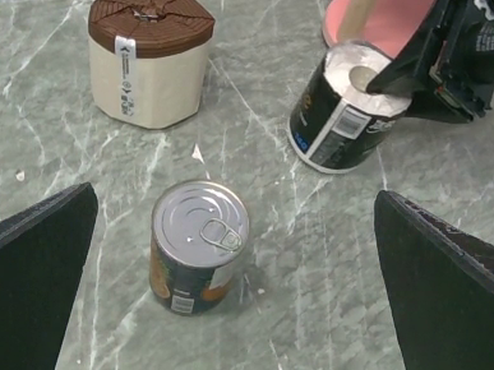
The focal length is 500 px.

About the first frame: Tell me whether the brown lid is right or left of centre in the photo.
left
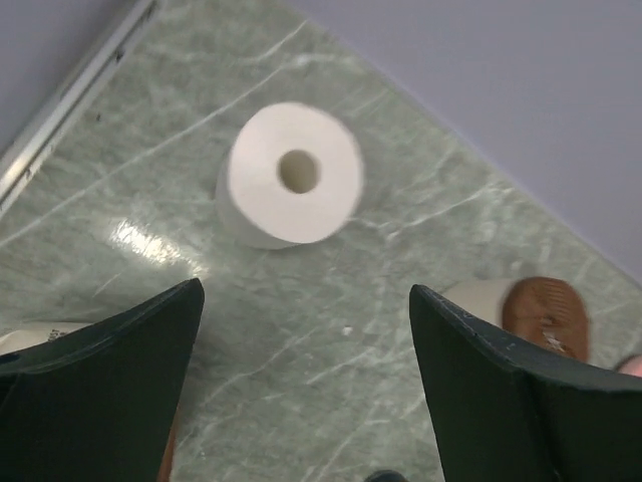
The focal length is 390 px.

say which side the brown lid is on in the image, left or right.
right
